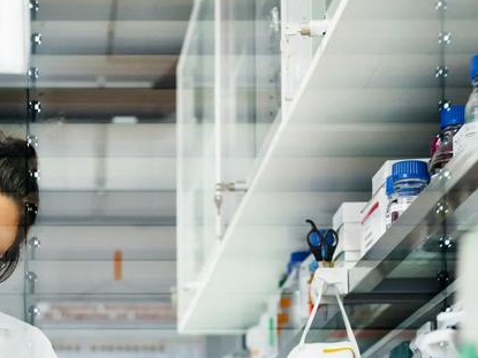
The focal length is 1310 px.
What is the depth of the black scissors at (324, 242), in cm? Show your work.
Opposite edges: (306, 220), (330, 264)
Actual size across the view ≈ 9.8 cm
Size in pixels = √((330 - 306)² + (264 - 220)²) = 50 px
Depth = focal length × actual size / size in pixels = 1310 × 9.8 / 50 = 256.8 cm
